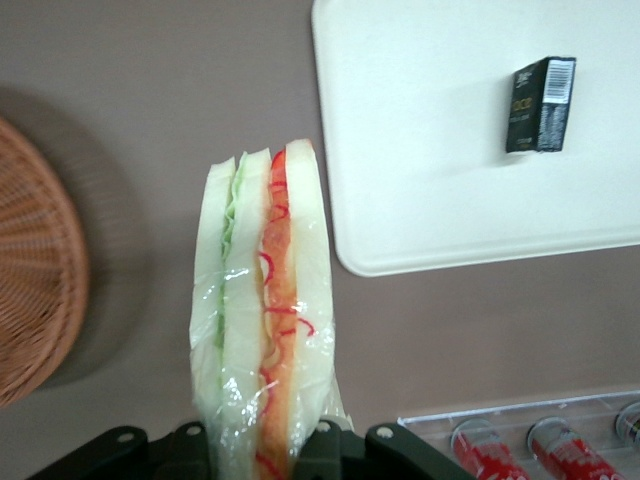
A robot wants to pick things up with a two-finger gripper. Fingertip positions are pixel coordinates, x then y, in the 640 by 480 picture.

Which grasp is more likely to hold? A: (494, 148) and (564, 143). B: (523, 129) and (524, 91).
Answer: A

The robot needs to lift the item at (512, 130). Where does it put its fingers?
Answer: [[527, 161], [541, 56]]

